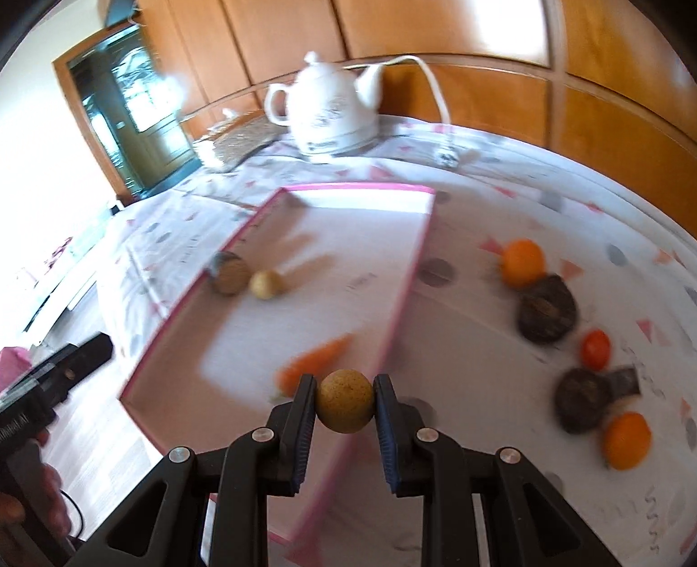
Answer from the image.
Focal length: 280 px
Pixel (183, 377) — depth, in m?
0.197 m.

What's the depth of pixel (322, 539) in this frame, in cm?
10.5 cm.

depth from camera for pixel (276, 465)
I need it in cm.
6.4 cm.

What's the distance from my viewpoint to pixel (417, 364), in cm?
17.2 cm.

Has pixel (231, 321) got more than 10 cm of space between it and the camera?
Yep.

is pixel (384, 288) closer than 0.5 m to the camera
Yep.

